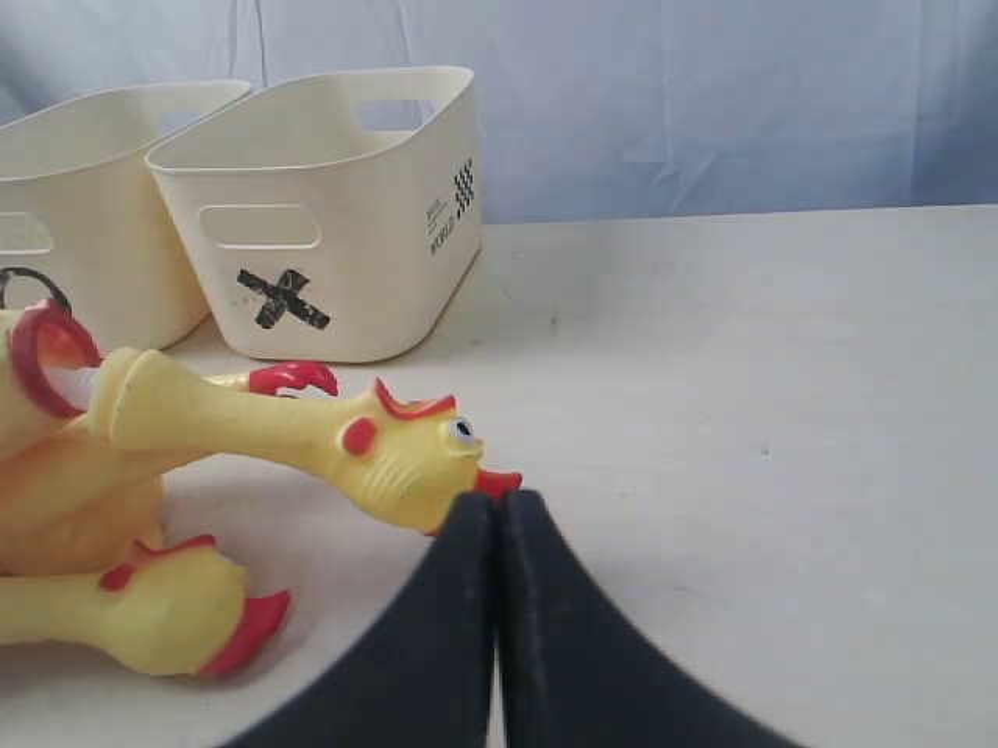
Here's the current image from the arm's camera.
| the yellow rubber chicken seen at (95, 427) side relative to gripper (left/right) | left |
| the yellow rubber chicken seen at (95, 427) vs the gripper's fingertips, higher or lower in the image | higher |
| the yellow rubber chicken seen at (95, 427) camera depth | 297 mm |
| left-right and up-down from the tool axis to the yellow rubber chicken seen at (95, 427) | 151 mm left, then 63 mm down |
